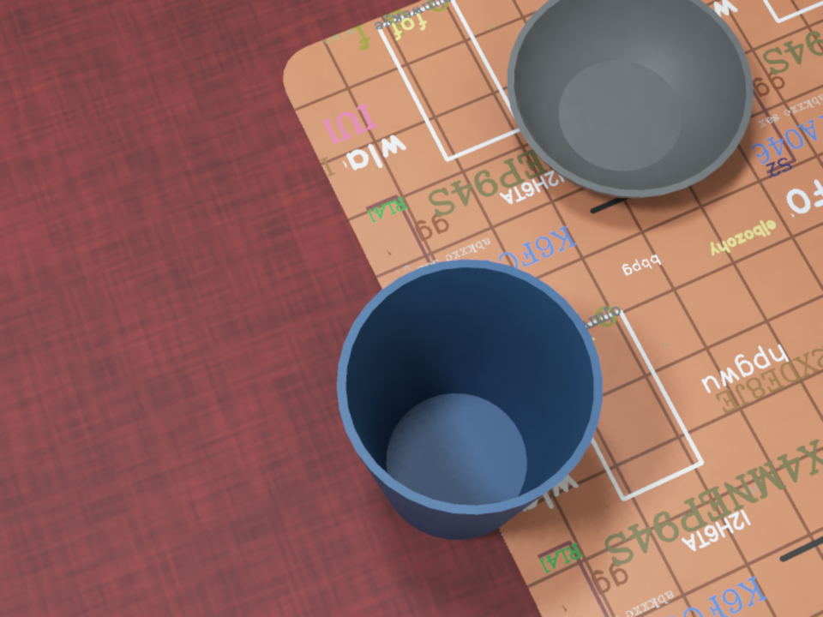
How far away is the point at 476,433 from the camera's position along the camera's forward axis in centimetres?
61.9

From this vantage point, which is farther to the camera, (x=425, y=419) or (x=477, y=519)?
(x=425, y=419)

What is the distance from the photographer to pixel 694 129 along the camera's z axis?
66.2 centimetres

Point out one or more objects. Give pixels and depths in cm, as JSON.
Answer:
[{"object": "bowl", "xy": [630, 92], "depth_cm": 67.2}]

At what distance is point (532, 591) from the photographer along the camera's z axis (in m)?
0.602

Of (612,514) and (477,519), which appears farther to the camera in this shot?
(612,514)

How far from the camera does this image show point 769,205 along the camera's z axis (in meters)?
0.659

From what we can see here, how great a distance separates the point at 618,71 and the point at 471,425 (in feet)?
0.573

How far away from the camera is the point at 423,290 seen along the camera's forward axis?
1.760 ft

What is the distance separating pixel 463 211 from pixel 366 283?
0.053 meters

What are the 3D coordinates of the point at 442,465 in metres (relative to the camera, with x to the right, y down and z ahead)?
(0.013, 0.063, 0.615)

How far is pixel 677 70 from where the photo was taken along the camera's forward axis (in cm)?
67.2

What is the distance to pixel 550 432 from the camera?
575 mm

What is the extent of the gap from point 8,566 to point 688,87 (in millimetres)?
349

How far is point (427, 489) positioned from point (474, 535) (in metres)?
0.031

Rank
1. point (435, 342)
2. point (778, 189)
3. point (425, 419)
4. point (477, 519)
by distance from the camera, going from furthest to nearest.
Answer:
point (778, 189) > point (425, 419) > point (435, 342) > point (477, 519)

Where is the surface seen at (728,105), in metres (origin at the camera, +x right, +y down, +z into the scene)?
(0.135, -0.086, 0.651)

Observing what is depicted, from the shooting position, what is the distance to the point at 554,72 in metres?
0.669
